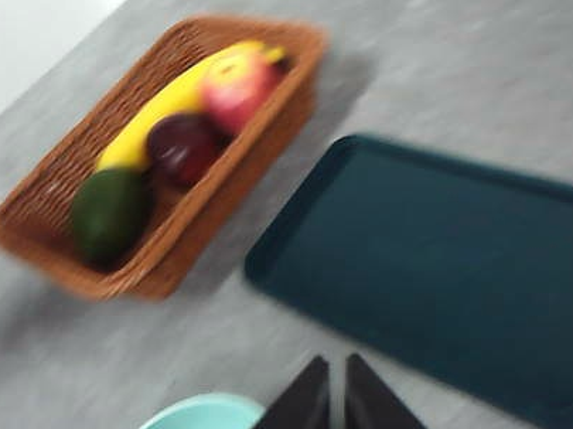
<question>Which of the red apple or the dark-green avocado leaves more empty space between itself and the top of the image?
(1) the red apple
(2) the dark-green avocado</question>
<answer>2</answer>
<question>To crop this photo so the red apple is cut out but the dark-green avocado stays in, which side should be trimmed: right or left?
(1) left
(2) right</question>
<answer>2</answer>
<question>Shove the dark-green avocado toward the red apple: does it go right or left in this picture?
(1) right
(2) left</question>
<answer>1</answer>
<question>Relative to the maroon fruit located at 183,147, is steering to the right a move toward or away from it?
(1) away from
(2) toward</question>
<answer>1</answer>
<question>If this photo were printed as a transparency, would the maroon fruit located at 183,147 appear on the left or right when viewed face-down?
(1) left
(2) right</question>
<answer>2</answer>
